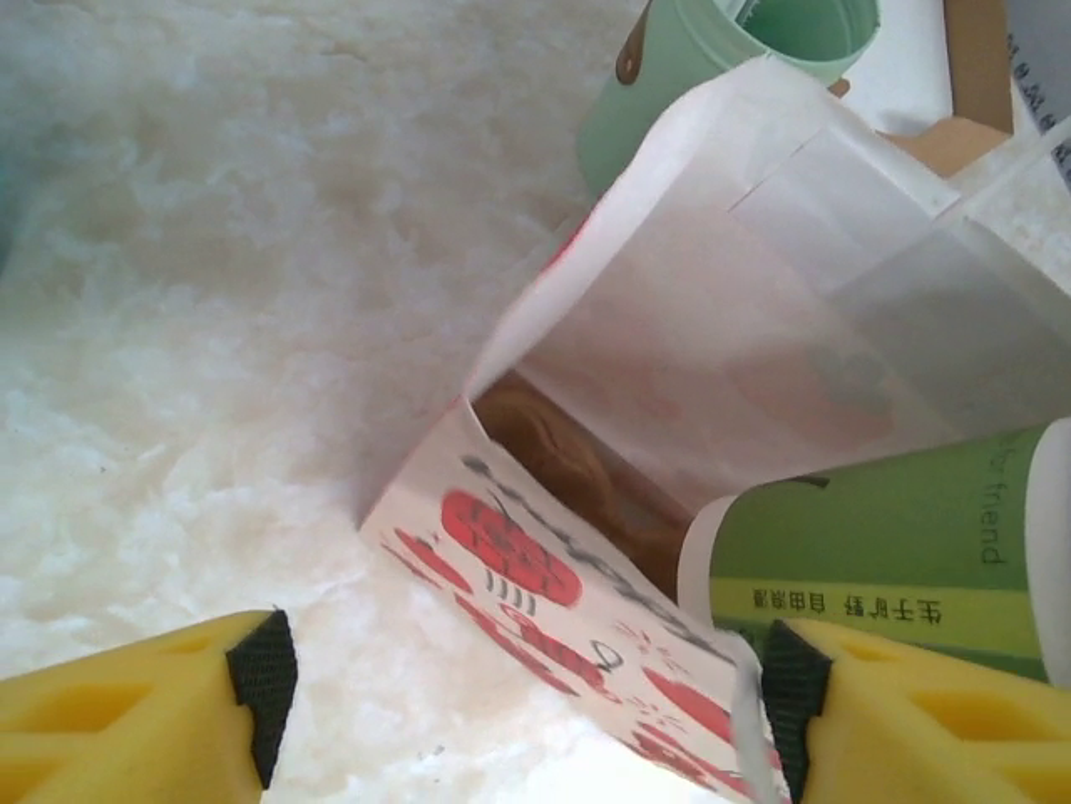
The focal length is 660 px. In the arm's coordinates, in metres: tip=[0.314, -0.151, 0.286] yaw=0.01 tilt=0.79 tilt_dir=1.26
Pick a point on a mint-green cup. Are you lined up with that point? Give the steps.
Mint-green cup: pixel (686, 42)
Going straight down, the gripper lands at: (372, 614)
Error right in the picture ~ 0.122 m
Error up in the picture ~ 0.271 m
Picture right, in the arm's axes = (cos(yaw), sin(yaw)) = (cos(0.01), sin(0.01)) = (1.000, 0.010)
Picture up, in the arm's axes = (-sin(yaw), cos(yaw)) = (-0.010, 1.000)
Move = error right * picture right + error up * picture up = 0.122 * (1.000, 0.010) + 0.271 * (-0.010, 1.000) = (0.119, 0.272) m
Target = tip + move = (0.314, -0.151) + (0.119, 0.272) = (0.433, 0.121) m
Length of the move = sqrt(0.119**2 + 0.272**2) = 0.297 m
Lined up (within 0.02 m)? 0.297 >= 0.02, so no
